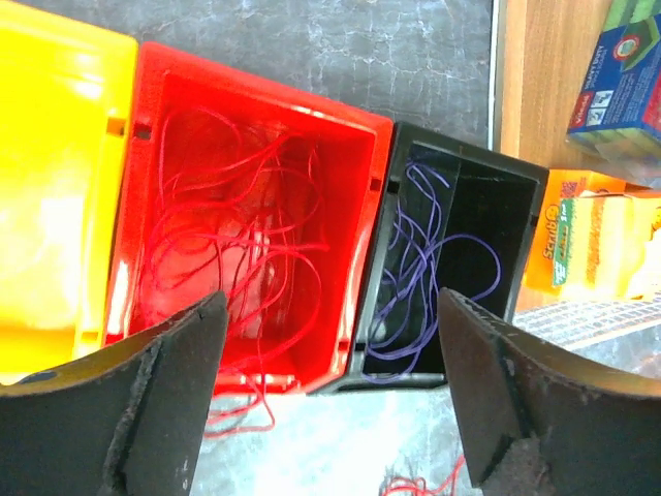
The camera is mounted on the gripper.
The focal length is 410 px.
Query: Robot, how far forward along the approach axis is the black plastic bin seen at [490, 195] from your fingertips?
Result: 13.4 cm
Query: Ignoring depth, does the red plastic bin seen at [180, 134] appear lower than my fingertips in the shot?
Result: no
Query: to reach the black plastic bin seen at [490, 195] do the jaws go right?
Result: yes
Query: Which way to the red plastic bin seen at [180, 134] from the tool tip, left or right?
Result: left
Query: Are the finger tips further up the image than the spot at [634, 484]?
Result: yes
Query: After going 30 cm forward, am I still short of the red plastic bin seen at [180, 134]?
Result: no
